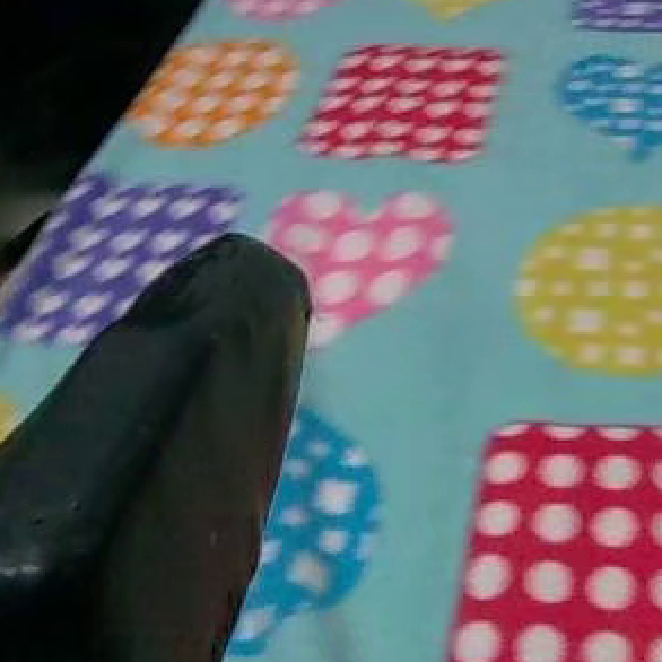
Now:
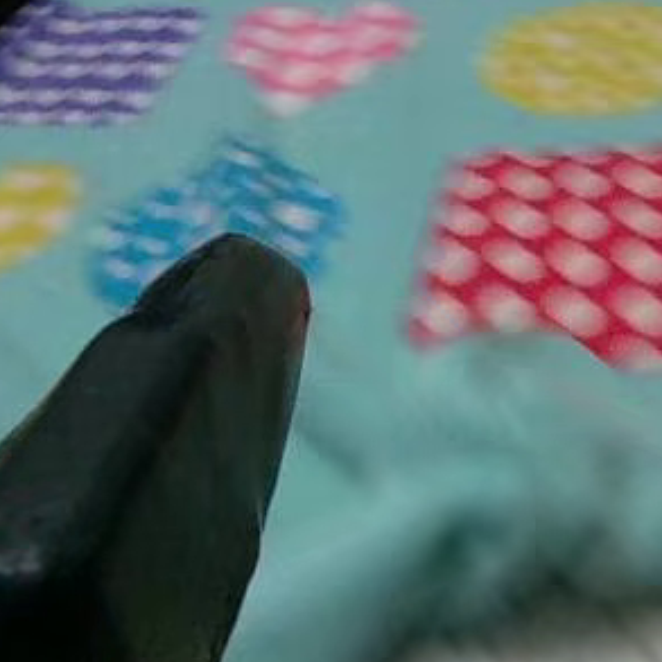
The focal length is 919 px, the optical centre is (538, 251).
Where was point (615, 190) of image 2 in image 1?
[645, 484]
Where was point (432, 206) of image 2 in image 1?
[464, 493]
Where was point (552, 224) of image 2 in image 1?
[581, 527]
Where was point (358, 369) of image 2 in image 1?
out of view
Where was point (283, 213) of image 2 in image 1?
[321, 494]
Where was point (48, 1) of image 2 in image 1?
[87, 178]
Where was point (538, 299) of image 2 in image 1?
[566, 630]
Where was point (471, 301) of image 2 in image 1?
[499, 628]
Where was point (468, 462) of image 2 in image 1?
out of view
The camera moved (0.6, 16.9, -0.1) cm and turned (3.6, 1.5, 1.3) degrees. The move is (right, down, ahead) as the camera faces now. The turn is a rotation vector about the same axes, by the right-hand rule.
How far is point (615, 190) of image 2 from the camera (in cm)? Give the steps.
Match in image 1: (645, 484)
Lens distortion: small
With the camera's turn undone = (645, 484) rotated by (-3.6, -1.5, -1.3) degrees = (628, 544)
Shift in y = 544 - 190 = 354 px
Pixels from centre = 544 - 251 = 293 px
Depth = (focal length * move down - pixels from centre * move ahead) / shift = (919 * 16.9 - 293 * (-0.1)) / 354 = (15531.1 - (-29.3)) / 354 = 15560.4 / 354 = 44.0 cm
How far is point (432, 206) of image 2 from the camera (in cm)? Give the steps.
Match in image 1: (464, 493)
Lens distortion: small
With the camera's turn undone = (464, 493) rotated by (-3.6, -1.5, -1.3) degrees = (444, 558)
Shift in y = 558 - 206 = 352 px
Pixels from centre = 558 - 251 = 307 px
Depth = (focal length * move down - pixels from centre * move ahead) / shift = (919 * 16.9 - 307 * (-0.1)) / 352 = (15531.1 - (-30.7)) / 352 = 15561.8 / 352 = 44.2 cm
